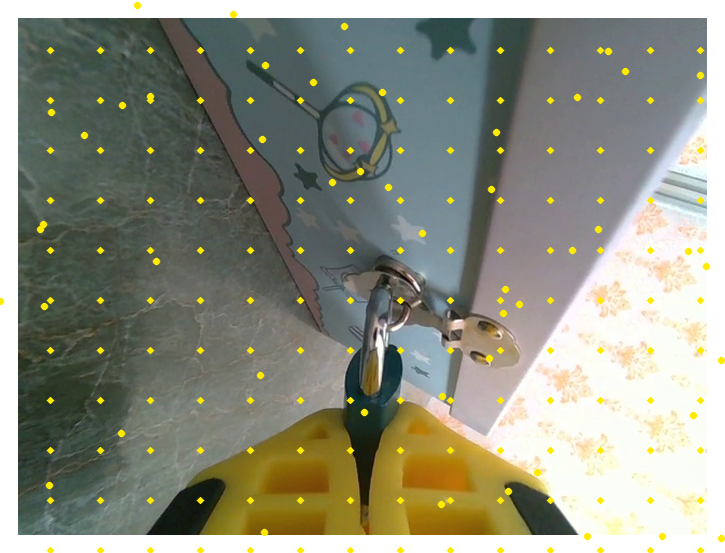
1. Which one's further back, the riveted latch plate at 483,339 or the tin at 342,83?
The riveted latch plate
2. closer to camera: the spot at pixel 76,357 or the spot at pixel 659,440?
The spot at pixel 76,357
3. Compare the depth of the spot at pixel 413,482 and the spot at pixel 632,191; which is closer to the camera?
The spot at pixel 632,191
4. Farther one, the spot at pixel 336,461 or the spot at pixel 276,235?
The spot at pixel 276,235
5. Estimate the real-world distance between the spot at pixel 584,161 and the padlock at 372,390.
About 2.1 in
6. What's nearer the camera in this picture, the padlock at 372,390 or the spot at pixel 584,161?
The spot at pixel 584,161
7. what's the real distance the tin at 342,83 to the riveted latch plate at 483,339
About 2.3 in
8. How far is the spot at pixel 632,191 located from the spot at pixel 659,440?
About 26.5 in
